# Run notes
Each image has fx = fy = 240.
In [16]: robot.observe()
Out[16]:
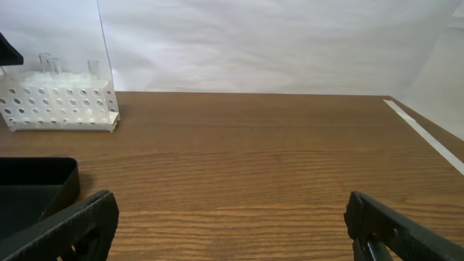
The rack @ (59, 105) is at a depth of 41.6cm.
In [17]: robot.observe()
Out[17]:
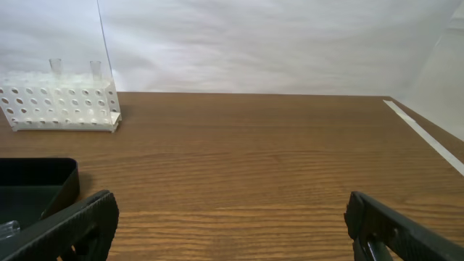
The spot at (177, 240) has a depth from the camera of 26.9cm.
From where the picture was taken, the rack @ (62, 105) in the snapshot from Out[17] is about 41.7cm away.
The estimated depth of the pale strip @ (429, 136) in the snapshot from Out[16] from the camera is 50.9cm.
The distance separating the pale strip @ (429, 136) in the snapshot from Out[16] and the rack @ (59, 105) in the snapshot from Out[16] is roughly 73.8cm.
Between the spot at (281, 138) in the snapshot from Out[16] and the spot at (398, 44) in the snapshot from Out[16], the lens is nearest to the spot at (281, 138) in the snapshot from Out[16].
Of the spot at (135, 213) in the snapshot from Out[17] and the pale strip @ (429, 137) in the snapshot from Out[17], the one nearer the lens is the spot at (135, 213) in the snapshot from Out[17].
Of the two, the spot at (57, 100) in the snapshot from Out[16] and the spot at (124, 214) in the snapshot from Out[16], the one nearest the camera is the spot at (124, 214) in the snapshot from Out[16].
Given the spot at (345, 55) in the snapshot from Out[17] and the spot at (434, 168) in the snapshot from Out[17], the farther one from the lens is the spot at (345, 55) in the snapshot from Out[17].
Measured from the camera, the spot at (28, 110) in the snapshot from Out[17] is 41.7cm away.
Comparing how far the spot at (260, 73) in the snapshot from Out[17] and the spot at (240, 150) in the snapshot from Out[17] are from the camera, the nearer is the spot at (240, 150) in the snapshot from Out[17].
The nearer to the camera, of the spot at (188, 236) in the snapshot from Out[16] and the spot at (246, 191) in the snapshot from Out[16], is the spot at (188, 236) in the snapshot from Out[16].
